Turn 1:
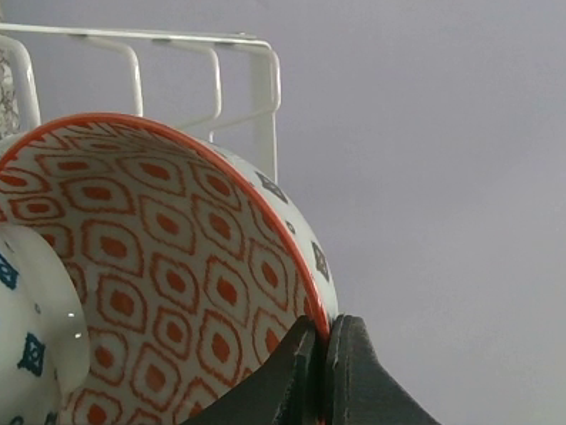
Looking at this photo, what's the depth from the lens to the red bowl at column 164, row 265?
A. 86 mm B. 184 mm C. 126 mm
B. 184 mm
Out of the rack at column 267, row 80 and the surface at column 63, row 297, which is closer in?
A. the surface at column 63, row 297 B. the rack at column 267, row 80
A. the surface at column 63, row 297
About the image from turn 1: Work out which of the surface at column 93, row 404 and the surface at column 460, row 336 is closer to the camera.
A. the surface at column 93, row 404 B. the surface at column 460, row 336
A. the surface at column 93, row 404
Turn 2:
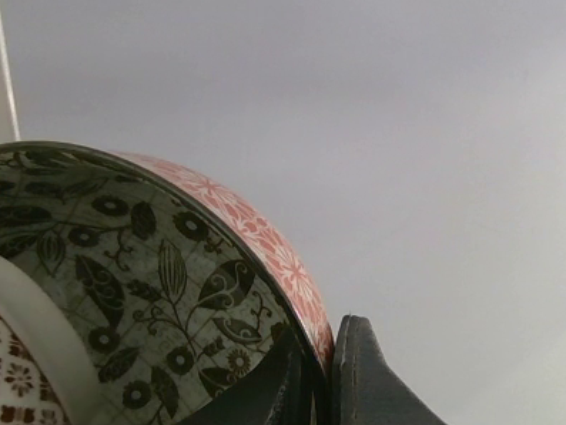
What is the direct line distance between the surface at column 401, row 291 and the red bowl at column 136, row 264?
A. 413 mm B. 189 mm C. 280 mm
A. 413 mm
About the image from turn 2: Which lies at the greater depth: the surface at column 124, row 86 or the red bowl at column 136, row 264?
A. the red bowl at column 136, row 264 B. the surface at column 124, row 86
B. the surface at column 124, row 86
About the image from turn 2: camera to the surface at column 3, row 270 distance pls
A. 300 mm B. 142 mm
B. 142 mm
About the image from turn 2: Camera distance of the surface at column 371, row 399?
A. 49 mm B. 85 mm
B. 85 mm
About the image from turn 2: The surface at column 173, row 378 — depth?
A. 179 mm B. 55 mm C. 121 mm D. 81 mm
A. 179 mm
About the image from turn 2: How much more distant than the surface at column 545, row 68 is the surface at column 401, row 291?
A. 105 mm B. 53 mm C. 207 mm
A. 105 mm
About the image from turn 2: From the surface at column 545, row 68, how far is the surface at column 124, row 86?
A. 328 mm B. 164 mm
A. 328 mm
